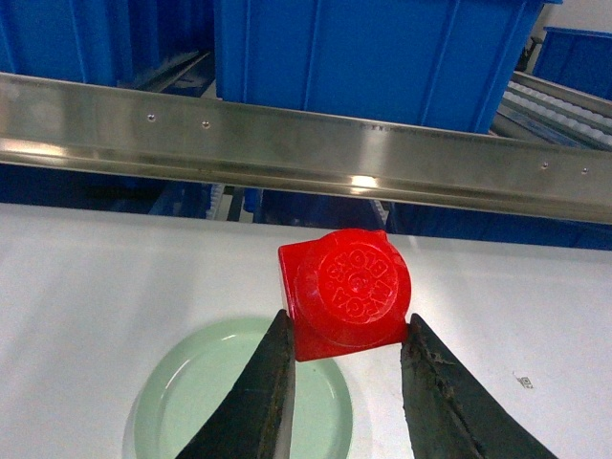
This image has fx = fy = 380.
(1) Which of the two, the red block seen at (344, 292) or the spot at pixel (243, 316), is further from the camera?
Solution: spot at pixel (243, 316)
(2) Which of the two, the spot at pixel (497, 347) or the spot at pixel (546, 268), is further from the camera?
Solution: spot at pixel (546, 268)
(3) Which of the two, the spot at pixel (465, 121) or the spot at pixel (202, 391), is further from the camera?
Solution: spot at pixel (465, 121)
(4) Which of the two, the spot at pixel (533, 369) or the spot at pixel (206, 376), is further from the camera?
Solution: spot at pixel (533, 369)
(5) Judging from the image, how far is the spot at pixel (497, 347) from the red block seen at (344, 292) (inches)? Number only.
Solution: 16.9
